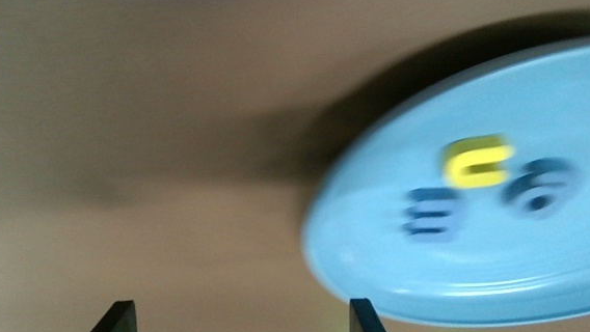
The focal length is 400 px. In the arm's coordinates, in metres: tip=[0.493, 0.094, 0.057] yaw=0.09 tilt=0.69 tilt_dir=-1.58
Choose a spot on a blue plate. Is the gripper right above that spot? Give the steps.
Blue plate: pixel (476, 276)
Going straight down, the gripper lands at: (256, 195)
Offset right in the picture ≈ 0.129 m
Offset up in the picture ≈ -0.055 m
Picture right, in the arm's axes = (cos(yaw), sin(yaw)) = (cos(0.09), sin(0.09)) = (0.996, 0.090)
Picture up, in the arm's axes = (-sin(yaw), cos(yaw)) = (-0.090, 0.996)
Move = offset right × picture right + offset up × picture up = 0.129 × (0.996, 0.090) + (-0.055) × (-0.090, 0.996) = (0.133, -0.043) m
New position = tip + move = (0.493, 0.094) + (0.133, -0.043) = (0.626, 0.051) m
Length of the move = √(0.133² + (-0.043)²) = 0.140 m
Lined up (within 0.02 m)? 0.140 ≥ 0.02, so no
